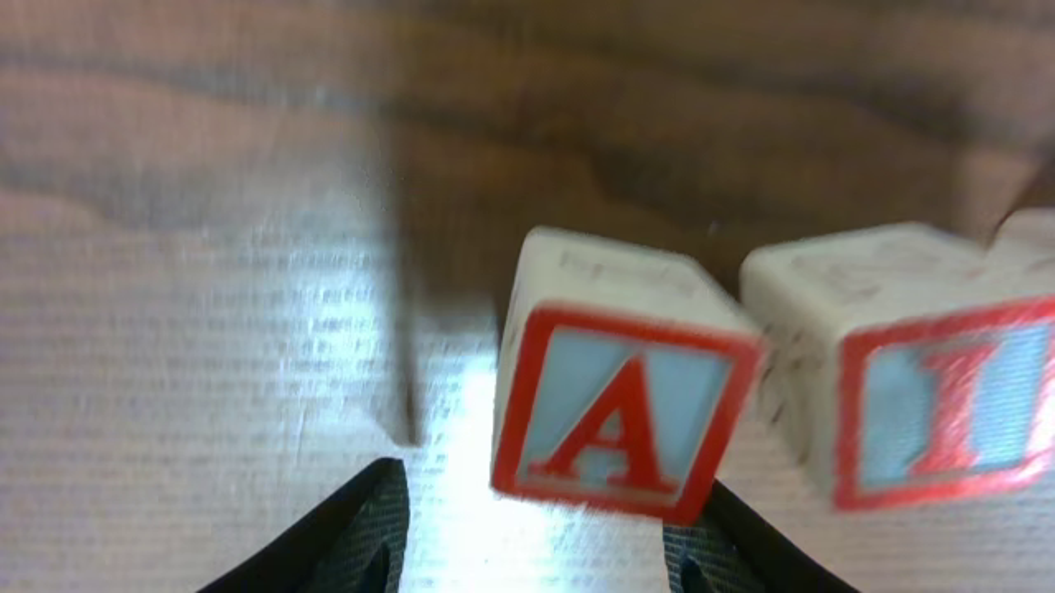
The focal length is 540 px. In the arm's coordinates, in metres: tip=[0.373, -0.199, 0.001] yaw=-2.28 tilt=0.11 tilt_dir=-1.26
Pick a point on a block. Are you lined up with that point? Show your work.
Block: pixel (907, 320)
Going straight down, the gripper lands at: (523, 450)
Gap right in the picture ≈ 0.043 m
Gap up in the picture ≈ 0.042 m
Picture right, in the arm's axes = (cos(yaw), sin(yaw)) = (cos(-2.28), sin(-2.28)) = (-0.651, -0.759)
Picture up, in the arm's axes = (-sin(yaw), cos(yaw)) = (0.759, -0.651)
Move = gap right × picture right + gap up × picture up = 0.043 × (-0.651, -0.759) + 0.042 × (0.759, -0.651) = (0.004, -0.060) m
New position = tip + move = (0.373, -0.199) + (0.004, -0.060) = (0.377, -0.259) m
Length of the move = √(0.004² + (-0.060)²) = 0.060 m
Lined up (within 0.02 m)? 0.060 ≥ 0.02, so no
